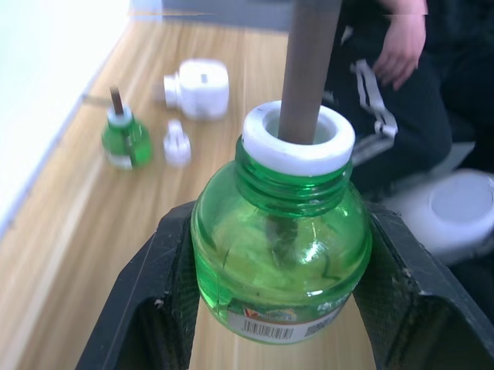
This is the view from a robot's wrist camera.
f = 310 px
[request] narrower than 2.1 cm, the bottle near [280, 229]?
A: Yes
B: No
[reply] B
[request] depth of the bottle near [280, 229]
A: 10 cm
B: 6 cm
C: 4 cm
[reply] B
